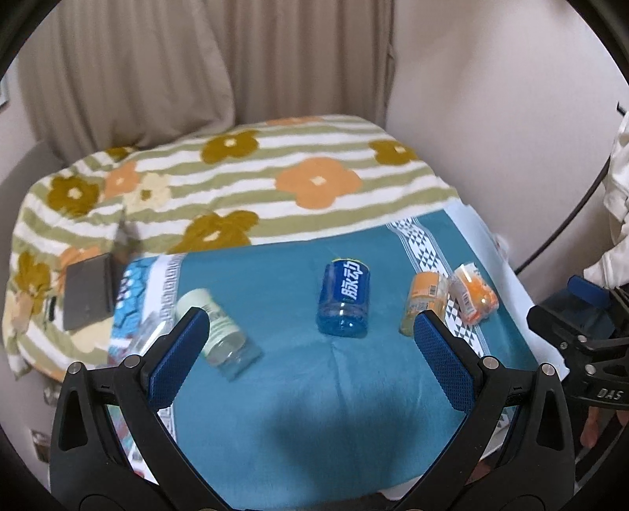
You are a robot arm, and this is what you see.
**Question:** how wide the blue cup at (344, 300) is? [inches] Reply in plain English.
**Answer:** Around 2.4 inches, I'd say.

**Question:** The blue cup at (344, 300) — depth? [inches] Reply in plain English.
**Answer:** Estimated at 10.9 inches.

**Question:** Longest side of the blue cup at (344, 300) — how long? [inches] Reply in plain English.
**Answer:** It comes to about 4.1 inches.

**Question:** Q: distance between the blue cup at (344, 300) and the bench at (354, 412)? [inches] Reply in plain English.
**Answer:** It's about 5.7 inches.

